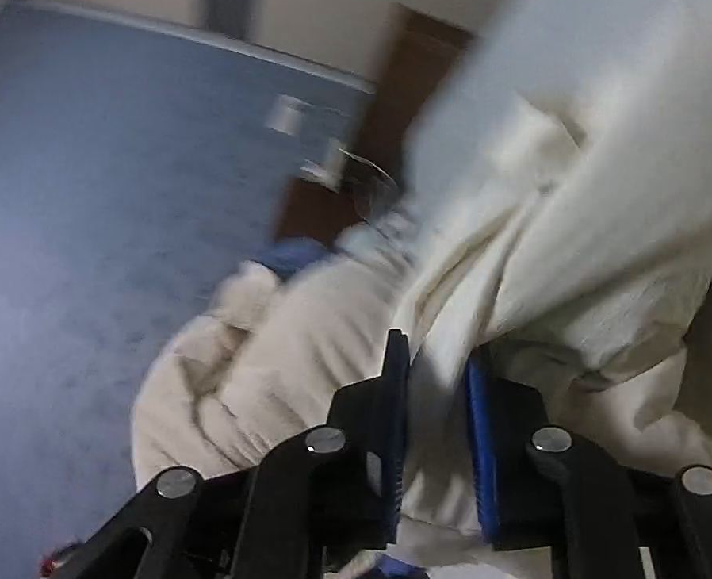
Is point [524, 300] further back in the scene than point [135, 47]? No
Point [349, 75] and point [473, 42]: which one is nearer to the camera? Point [473, 42]
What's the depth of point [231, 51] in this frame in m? 1.85 meters
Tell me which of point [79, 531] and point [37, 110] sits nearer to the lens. Point [79, 531]
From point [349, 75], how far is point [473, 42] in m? 0.95 meters
